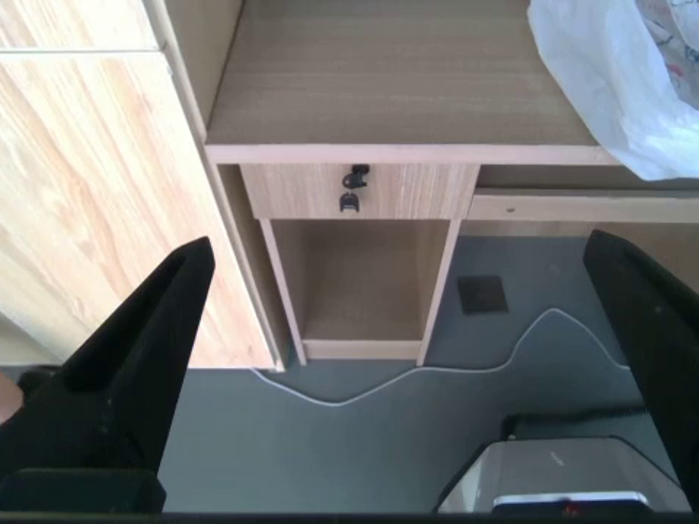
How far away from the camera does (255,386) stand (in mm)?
1138

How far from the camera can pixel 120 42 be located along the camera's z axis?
0.454 m

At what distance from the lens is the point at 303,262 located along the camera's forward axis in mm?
1061

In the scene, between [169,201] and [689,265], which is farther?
[689,265]

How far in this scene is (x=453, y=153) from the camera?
22.16 inches

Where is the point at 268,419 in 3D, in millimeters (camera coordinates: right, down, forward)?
(-187, 363, 1091)

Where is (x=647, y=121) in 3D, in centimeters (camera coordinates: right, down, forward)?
(30.3, -14.3, 48.9)

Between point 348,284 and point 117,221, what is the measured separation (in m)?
0.588

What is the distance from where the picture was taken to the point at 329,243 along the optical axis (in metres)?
1.215

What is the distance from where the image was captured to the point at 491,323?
1.222m

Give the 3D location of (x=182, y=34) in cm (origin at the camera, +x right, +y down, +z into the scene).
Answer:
(-16.8, -22.8, 48.3)

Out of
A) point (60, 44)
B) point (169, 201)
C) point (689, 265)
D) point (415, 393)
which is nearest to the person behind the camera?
point (60, 44)

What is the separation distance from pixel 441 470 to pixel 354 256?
52.7 centimetres

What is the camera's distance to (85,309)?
860 millimetres

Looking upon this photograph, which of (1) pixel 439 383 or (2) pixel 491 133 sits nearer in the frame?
(2) pixel 491 133

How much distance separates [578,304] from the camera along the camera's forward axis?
125.0 centimetres

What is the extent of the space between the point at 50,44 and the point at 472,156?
1.478 ft

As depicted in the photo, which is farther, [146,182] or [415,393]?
[415,393]

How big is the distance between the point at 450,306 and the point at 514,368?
221mm

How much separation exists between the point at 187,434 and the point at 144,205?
64.5cm

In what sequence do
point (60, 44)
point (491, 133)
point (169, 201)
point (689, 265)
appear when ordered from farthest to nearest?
point (689, 265), point (169, 201), point (491, 133), point (60, 44)

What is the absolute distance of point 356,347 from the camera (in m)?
1.086

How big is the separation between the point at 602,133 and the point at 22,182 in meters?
0.706
